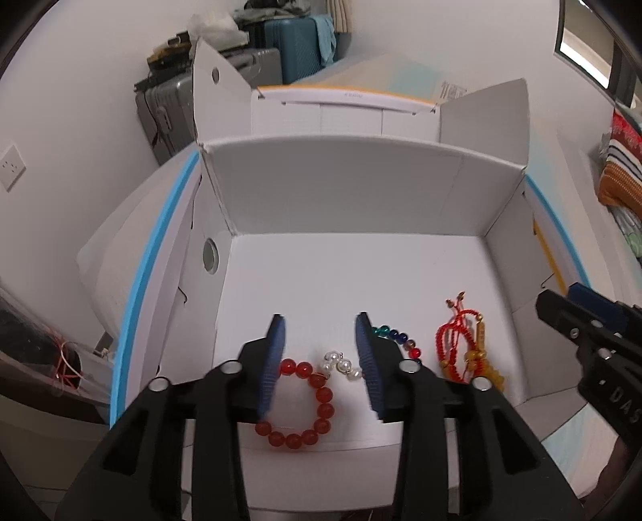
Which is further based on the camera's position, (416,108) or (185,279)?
(416,108)

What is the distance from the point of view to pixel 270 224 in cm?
25.4

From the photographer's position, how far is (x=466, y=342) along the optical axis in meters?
0.199

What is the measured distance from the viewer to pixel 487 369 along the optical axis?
0.174m

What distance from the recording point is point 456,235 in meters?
0.270

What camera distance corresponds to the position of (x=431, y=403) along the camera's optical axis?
59mm

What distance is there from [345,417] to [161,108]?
706 millimetres

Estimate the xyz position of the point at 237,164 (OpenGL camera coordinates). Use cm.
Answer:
(-6.8, 8.3, -19.0)

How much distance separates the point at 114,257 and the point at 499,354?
1.570 feet

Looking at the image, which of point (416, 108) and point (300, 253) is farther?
point (416, 108)

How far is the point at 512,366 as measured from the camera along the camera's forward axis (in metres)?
0.180

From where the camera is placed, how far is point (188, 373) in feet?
0.479

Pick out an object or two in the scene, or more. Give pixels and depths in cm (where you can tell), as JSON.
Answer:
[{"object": "open white cardboard box", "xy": [360, 192], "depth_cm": 22.3}, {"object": "multicoloured glass bead bracelet", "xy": [395, 338]}]

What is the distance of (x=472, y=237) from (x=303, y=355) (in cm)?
24.8

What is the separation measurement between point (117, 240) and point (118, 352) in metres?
0.277

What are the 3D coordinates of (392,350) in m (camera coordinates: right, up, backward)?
(0.029, -0.034, -0.090)

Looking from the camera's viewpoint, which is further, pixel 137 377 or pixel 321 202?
pixel 321 202

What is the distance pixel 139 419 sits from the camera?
0.048m
